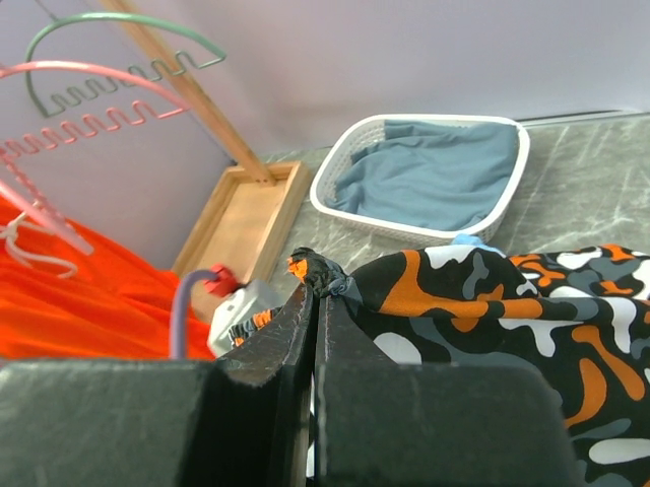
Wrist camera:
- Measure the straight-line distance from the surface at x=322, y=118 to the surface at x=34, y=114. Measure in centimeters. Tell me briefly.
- Somewhere around 55.0cm.
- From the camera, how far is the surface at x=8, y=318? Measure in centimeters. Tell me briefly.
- I'd estimate 40.5cm.
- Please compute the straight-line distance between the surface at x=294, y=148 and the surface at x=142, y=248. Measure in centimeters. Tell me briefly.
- Approximately 43.0cm.
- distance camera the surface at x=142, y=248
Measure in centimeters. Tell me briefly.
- Somewhere near 90.5cm.
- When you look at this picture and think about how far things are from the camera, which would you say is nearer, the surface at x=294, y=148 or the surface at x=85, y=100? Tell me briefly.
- The surface at x=85, y=100 is nearer.
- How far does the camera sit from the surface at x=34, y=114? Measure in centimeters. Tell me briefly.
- Close to 72.0cm.
